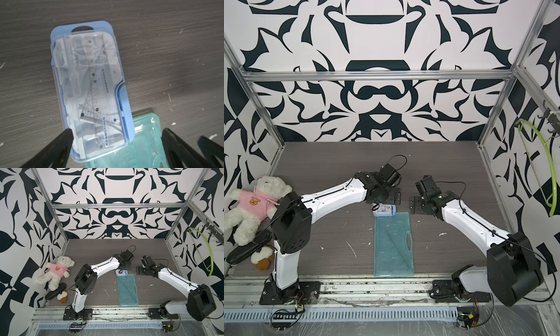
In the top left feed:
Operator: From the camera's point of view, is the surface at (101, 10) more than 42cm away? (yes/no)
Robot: No
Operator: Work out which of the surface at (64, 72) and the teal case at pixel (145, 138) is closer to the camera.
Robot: The surface at (64, 72)
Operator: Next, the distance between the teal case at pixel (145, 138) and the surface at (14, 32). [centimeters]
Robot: Approx. 29.4cm
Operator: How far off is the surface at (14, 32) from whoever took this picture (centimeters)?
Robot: Approx. 15.2cm
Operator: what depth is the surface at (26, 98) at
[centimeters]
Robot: Approx. 16.1cm
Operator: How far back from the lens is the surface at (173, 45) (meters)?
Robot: Approx. 0.198m
